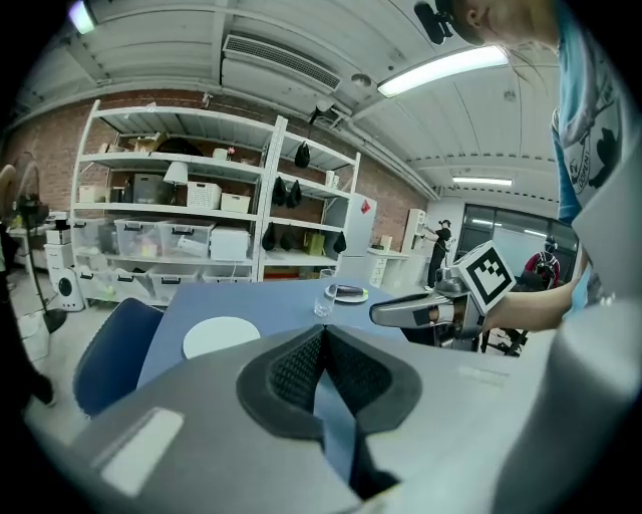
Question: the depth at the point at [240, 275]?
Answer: About 135.3 centimeters from the camera.

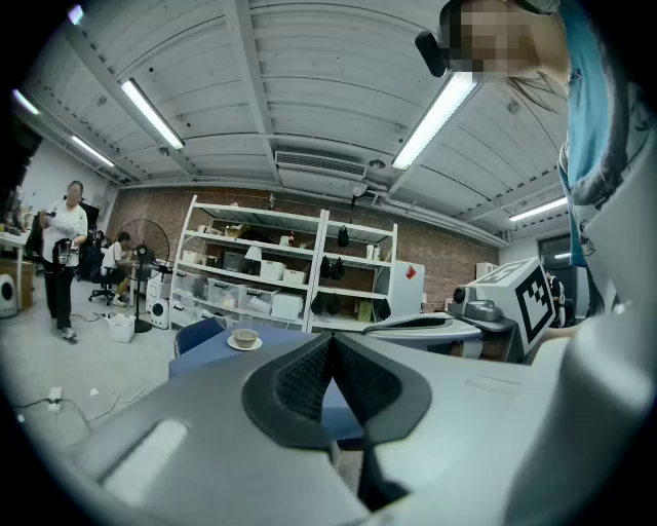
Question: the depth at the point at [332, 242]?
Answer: About 248.5 centimeters from the camera.

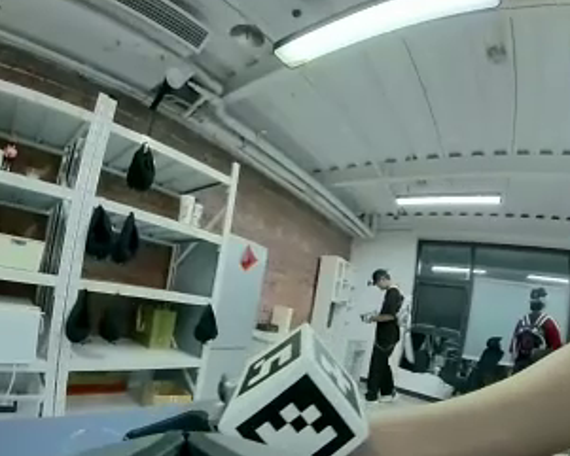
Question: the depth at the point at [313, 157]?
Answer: About 364.2 centimeters from the camera.

